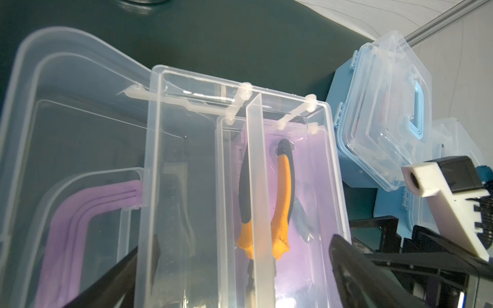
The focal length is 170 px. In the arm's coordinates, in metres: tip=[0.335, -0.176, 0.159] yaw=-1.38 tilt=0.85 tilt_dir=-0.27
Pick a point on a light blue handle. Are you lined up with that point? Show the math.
Light blue handle: at (416, 124)
Where the gripper would land, going straight down: (194, 221)
Gap right in the image ≈ 0.322 m
Gap up in the image ≈ 0.134 m
Image right, in the arm's axes = (cos(yaw), sin(yaw)) = (cos(-1.38), sin(-1.38)) = (0.190, -0.982)
Image up, in the arm's axes = (-sin(yaw), cos(yaw)) = (0.982, 0.190)
Move = gap right * image right + gap up * image up = 0.322 * (0.190, -0.982) + 0.134 * (0.982, 0.190) = (0.193, -0.291) m
Goal = tip + move = (0.335, -0.176) + (0.193, -0.291) = (0.528, -0.467) m
Distance to move = sqrt(0.193^2 + (-0.291)^2) = 0.349 m
Lined up (within 0.02 m)? 0.349 >= 0.02, so no
